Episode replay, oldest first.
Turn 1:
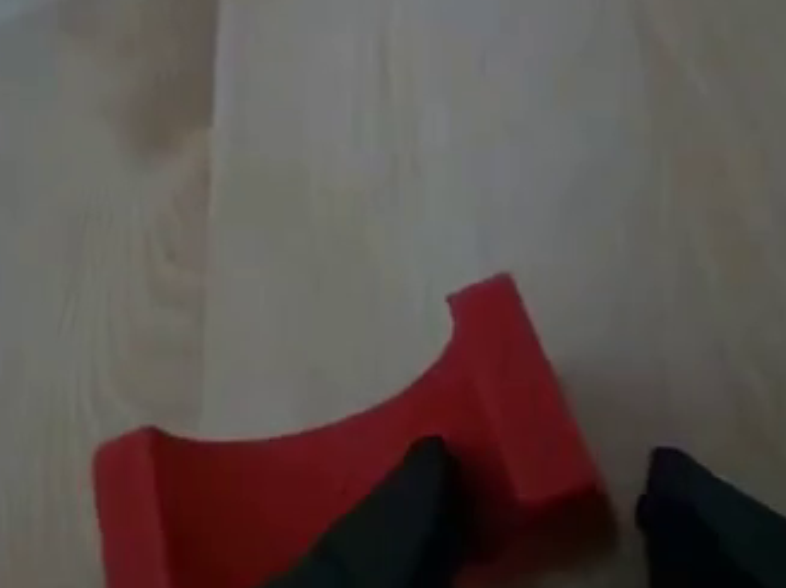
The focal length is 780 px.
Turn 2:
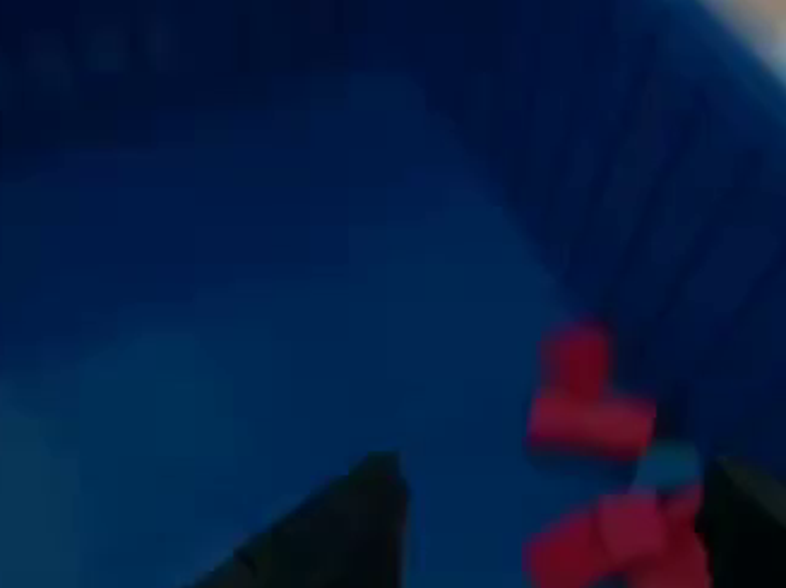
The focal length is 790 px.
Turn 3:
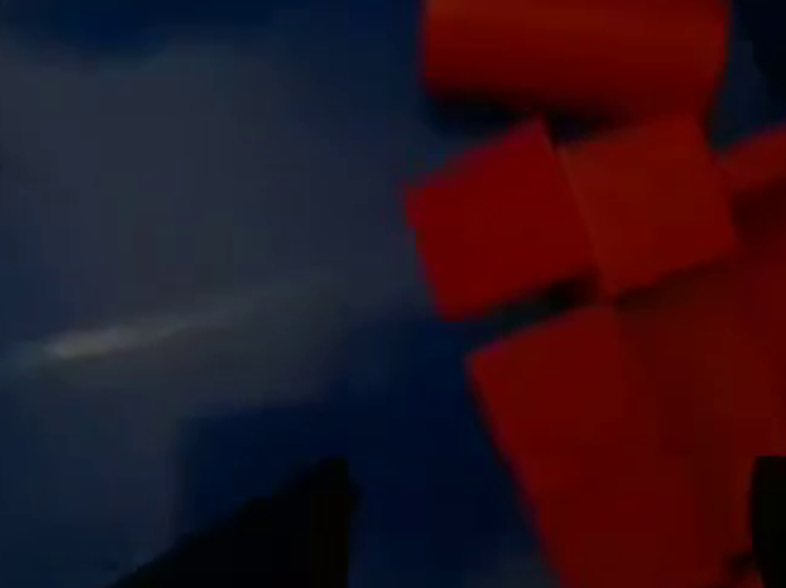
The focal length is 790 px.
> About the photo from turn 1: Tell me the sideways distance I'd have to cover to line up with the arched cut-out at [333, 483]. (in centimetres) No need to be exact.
left 3
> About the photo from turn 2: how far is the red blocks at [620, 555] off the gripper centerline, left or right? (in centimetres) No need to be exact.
right 6
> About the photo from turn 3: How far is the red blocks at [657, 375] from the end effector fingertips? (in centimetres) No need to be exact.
6
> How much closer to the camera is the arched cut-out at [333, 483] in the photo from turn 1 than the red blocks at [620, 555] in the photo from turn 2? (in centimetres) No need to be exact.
26
